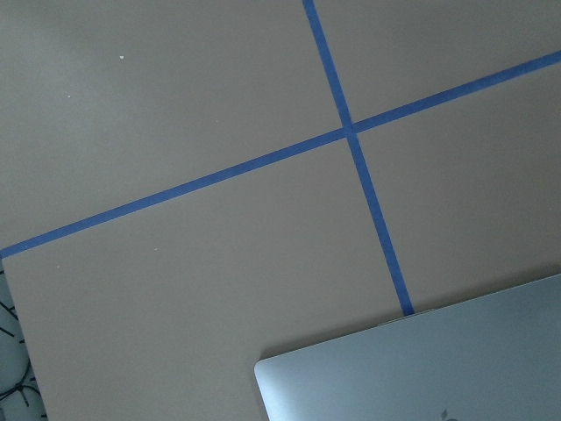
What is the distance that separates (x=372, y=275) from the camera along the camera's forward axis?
38.6cm

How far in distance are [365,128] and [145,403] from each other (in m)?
0.357

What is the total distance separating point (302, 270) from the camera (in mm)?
397

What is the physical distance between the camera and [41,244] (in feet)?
1.440

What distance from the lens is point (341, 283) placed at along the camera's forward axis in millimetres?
391

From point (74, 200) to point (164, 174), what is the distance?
0.104 m

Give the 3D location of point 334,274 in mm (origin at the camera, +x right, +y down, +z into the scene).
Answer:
(52, 60, 392)

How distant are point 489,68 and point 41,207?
46.9 centimetres

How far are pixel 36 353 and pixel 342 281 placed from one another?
1.118 feet

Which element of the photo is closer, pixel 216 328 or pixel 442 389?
pixel 442 389

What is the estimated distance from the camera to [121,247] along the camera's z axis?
42.5cm

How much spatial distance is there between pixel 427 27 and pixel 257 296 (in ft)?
0.987

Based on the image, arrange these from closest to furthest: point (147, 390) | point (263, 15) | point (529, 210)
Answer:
1. point (529, 210)
2. point (263, 15)
3. point (147, 390)

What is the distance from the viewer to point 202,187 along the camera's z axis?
410 millimetres

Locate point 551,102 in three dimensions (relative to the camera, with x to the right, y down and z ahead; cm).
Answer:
(24.1, -9.8, 35.9)

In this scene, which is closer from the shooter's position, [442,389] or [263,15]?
[442,389]

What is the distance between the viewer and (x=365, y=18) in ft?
1.254

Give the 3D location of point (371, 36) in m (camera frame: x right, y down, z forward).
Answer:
(0.085, -0.165, 0.382)

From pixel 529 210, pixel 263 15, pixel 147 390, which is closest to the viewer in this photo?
pixel 529 210

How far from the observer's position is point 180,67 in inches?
16.17

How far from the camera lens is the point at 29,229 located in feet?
1.448

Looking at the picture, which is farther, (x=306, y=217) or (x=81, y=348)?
(x=81, y=348)

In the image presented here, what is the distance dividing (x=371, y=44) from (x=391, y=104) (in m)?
0.060
